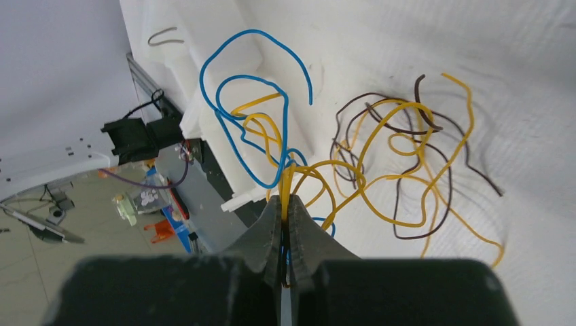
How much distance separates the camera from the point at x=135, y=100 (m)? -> 0.887 m
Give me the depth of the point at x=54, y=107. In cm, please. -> 75.1 cm
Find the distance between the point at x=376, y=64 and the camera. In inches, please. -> 8.8 in
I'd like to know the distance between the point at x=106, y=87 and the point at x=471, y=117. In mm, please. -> 893 mm
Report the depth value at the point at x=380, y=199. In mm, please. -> 273 mm
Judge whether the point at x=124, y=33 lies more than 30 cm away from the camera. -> yes
